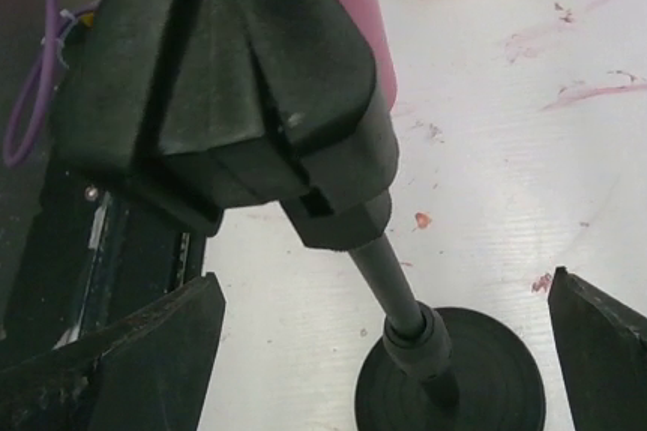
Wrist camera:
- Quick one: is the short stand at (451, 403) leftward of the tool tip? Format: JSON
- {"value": false}
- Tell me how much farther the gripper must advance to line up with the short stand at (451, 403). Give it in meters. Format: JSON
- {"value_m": 0.048}
